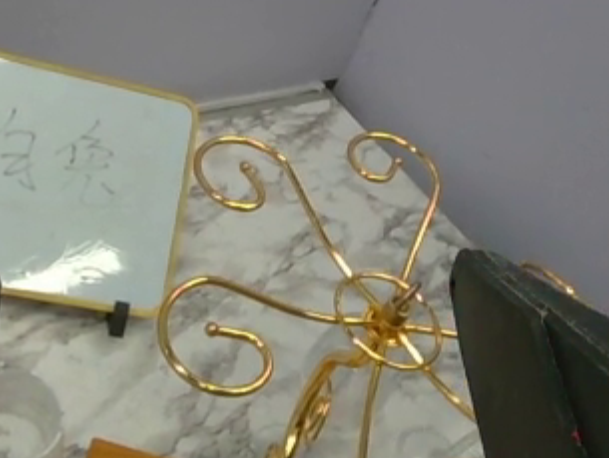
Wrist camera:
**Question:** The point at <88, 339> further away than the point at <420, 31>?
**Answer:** no

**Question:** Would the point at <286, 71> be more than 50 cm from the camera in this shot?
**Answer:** yes

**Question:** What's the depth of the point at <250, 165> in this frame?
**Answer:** 91.5 cm

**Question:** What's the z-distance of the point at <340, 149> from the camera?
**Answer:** 103.1 cm

